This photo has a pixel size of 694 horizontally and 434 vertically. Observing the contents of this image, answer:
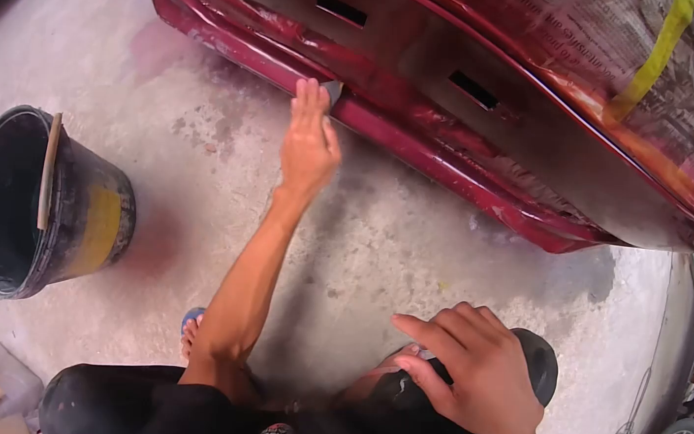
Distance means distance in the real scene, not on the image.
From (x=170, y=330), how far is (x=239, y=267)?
1.164ft

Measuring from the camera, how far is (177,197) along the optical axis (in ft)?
1.930

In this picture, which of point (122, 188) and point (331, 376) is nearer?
point (122, 188)

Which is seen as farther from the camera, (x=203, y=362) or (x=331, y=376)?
(x=331, y=376)

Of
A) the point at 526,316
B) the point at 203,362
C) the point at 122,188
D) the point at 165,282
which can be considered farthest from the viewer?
the point at 526,316

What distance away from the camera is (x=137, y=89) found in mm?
585

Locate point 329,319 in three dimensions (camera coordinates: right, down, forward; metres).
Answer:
(-0.035, 0.221, 0.629)

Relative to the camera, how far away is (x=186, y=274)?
0.577 meters

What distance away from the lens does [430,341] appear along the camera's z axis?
21.5 cm

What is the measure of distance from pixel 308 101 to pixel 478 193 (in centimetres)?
31.1

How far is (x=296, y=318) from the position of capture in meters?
0.631

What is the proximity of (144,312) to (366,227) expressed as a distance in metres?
0.544

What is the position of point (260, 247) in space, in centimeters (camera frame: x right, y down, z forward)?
(-11.6, 4.0, 39.5)

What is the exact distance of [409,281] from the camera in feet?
2.204

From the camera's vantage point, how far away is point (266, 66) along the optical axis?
1.414ft

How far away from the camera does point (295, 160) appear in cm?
42.3

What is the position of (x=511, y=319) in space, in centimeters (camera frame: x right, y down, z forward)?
(47.6, 28.2, 74.1)

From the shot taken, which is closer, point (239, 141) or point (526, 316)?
point (239, 141)

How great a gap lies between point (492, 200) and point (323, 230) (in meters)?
0.351

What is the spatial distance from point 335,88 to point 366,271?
386mm

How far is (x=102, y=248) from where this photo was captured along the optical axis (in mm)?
419

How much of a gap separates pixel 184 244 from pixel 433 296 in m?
0.572

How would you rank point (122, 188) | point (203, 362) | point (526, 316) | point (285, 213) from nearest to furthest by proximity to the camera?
point (203, 362)
point (285, 213)
point (122, 188)
point (526, 316)
